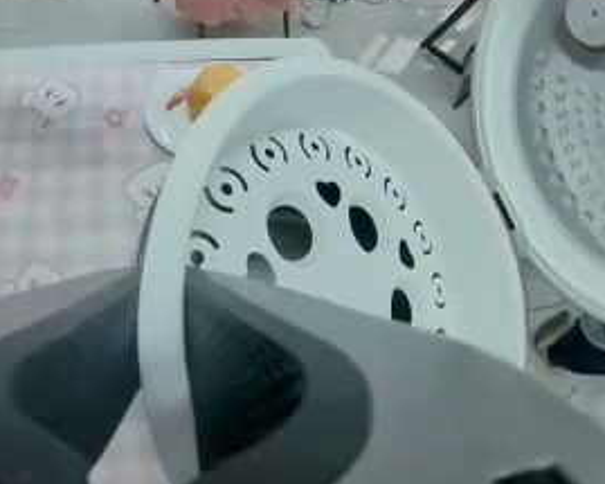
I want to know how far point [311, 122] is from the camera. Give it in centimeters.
~16.2 centimeters.
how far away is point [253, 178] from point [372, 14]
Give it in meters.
~2.346 meters.
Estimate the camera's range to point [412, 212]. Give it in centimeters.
~20.4 centimeters.
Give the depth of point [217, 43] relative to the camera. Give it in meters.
~0.486 meters.
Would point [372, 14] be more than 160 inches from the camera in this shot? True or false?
False.
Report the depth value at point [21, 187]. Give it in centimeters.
~32.1 centimeters.
